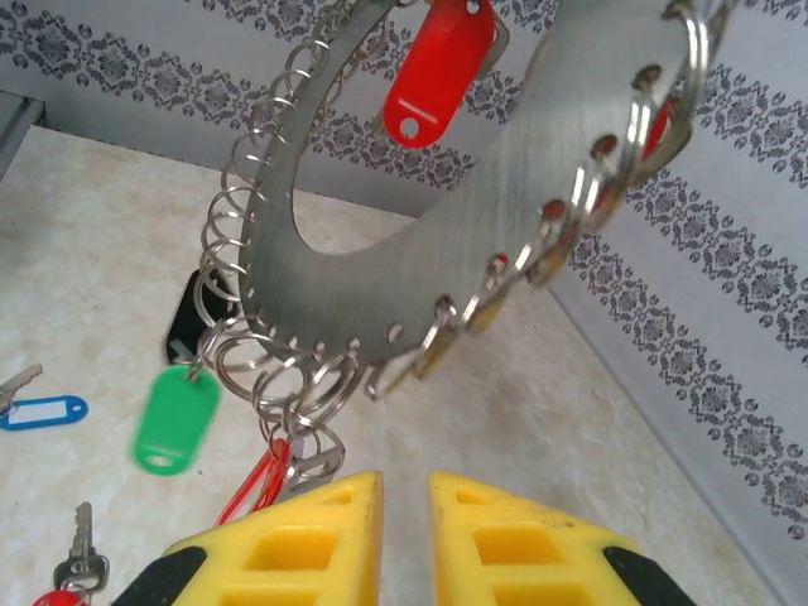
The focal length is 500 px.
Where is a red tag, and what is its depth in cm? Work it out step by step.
Pixel: (452, 43)
Edges: (407, 53), (468, 84)
Span in pixels = sqrt((468 - 407)**2 + (84 - 53)**2) = 68 px
Physical span ~ 2.1 cm
Depth = focal length * physical span / span in pixels = 500 * 2.1 / 68 = 15.4 cm
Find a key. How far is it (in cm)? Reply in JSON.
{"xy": [85, 568], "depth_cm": 26.8}
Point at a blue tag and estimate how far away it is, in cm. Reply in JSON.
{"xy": [63, 409], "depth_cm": 32.6}
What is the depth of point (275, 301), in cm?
12.5
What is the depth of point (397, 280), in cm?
9.1
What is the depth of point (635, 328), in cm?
70.0
